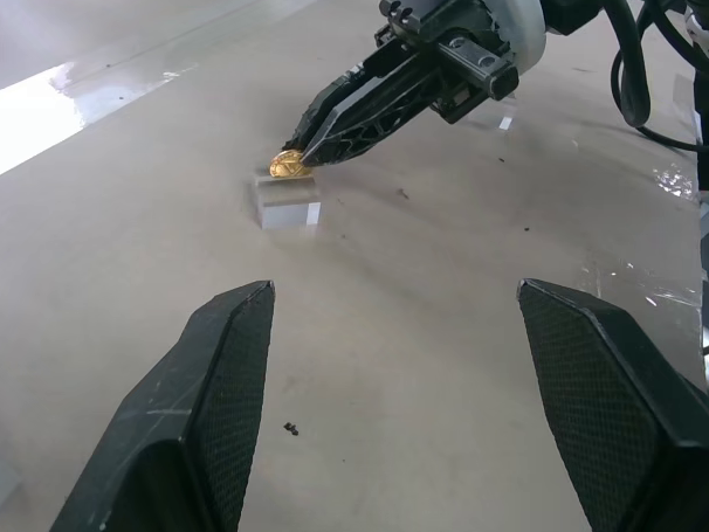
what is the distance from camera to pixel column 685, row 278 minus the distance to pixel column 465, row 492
around 9.5 cm
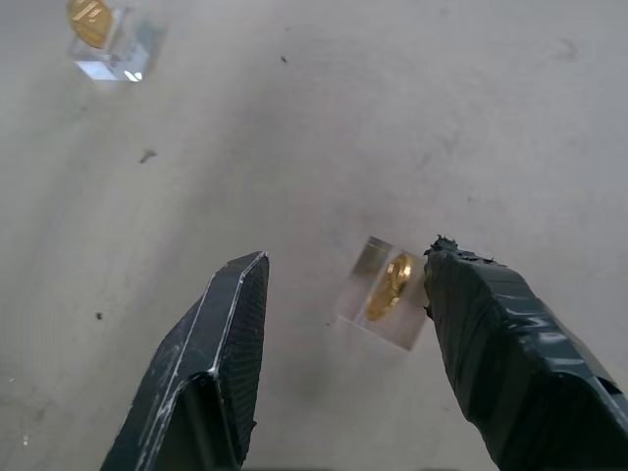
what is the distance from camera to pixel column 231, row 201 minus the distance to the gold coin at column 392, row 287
around 2.9 cm
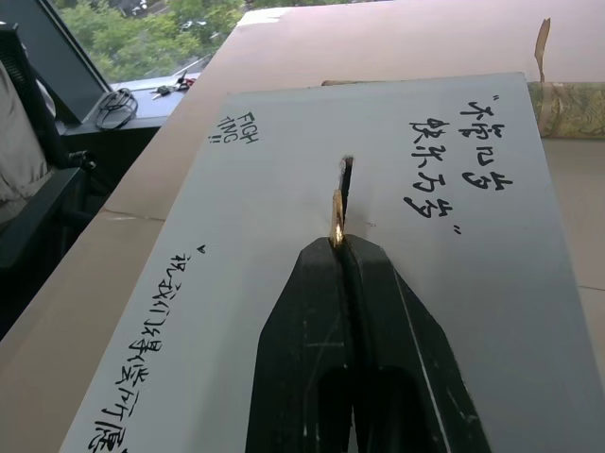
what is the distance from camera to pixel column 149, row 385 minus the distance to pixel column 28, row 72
around -59.5 cm
